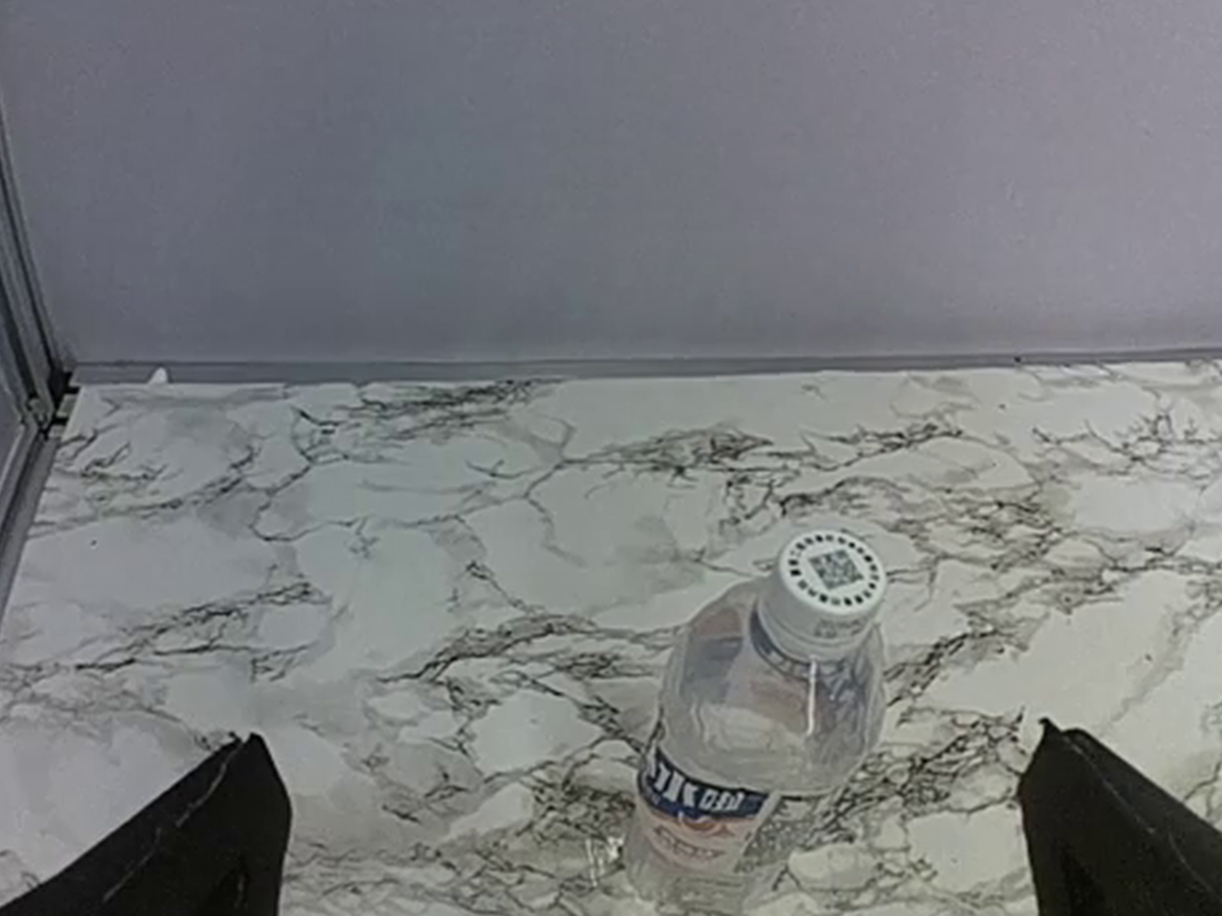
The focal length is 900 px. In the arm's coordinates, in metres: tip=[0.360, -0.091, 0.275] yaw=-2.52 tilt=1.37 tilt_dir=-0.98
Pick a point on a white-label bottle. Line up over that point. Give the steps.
White-label bottle: at (762, 741)
Where the gripper would land: below the picture
Error right in the picture ≈ 0.049 m
Error up in the picture ≈ 0.073 m
Picture right, in the arm's axes = (cos(yaw), sin(yaw)) = (cos(-2.52), sin(-2.52)) = (-0.813, -0.582)
Picture up, in the arm's axes = (-sin(yaw), cos(yaw)) = (0.582, -0.813)
Move = error right × picture right + error up × picture up = 0.049 × (-0.813, -0.582) + 0.073 × (0.582, -0.813) = (0.003, -0.088) m
Target = tip + move = (0.360, -0.091) + (0.003, -0.088) = (0.363, -0.179) m
Length of the move = √(0.003² + (-0.088)²) = 0.088 m
Lined up before the move (within 0.02 m)? 0.088 ≥ 0.02, so no
